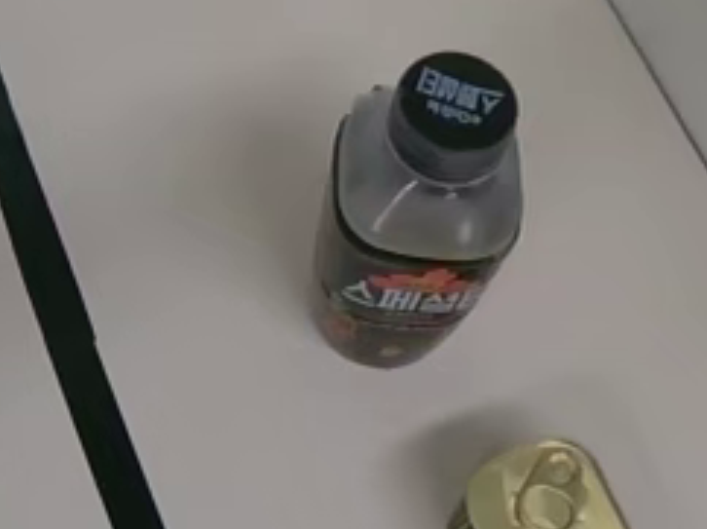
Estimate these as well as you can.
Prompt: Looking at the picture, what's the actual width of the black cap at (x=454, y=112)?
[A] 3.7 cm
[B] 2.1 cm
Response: A

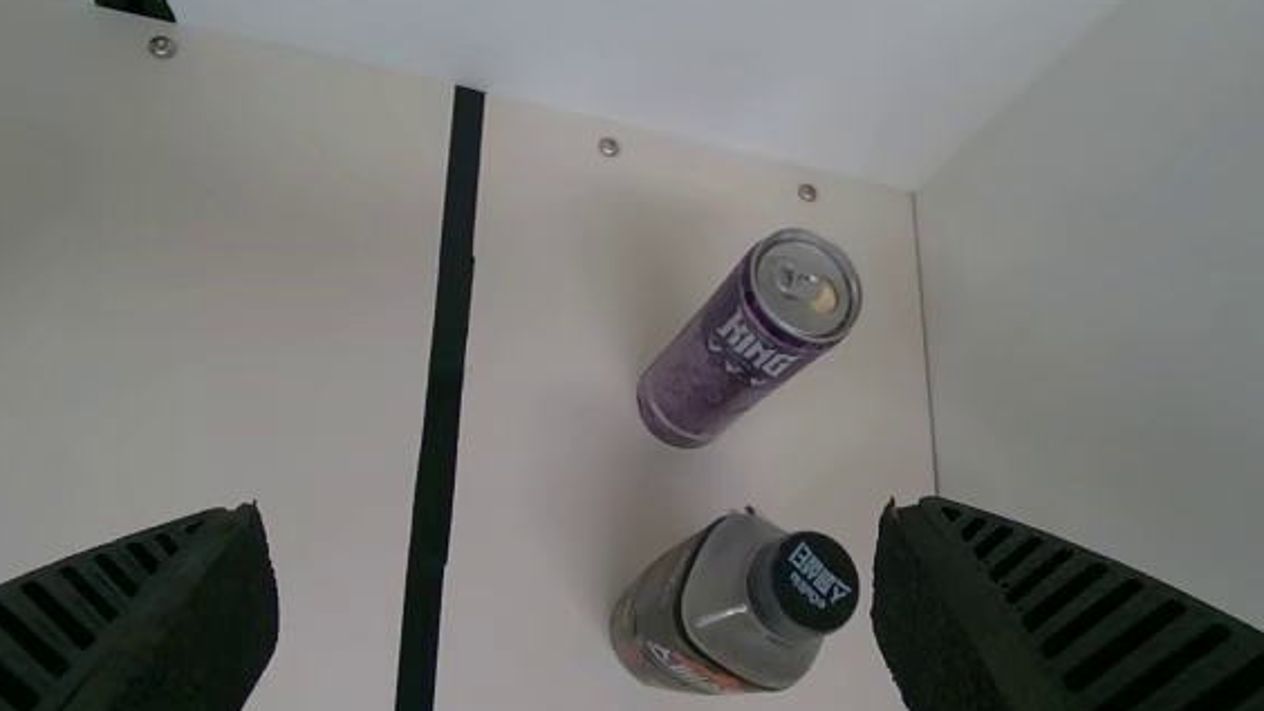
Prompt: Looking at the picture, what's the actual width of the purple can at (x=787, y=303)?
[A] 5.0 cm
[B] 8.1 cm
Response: A

